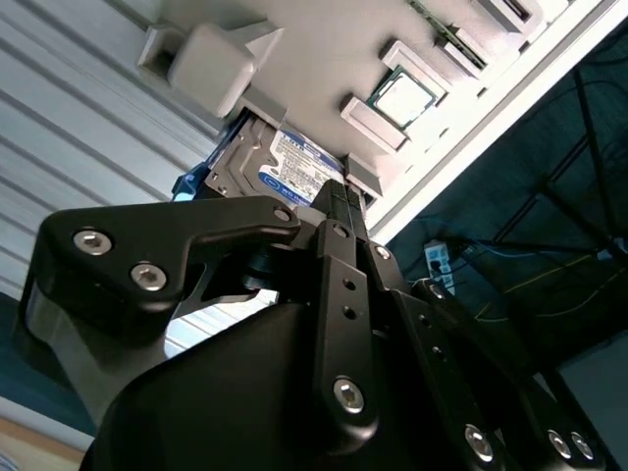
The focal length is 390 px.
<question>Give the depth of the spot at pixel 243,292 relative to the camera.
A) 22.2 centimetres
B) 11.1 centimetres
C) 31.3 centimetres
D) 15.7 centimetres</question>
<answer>B</answer>
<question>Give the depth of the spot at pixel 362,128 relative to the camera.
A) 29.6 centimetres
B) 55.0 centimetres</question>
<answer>A</answer>
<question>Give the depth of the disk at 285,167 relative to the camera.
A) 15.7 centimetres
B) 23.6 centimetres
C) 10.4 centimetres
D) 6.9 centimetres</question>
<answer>B</answer>
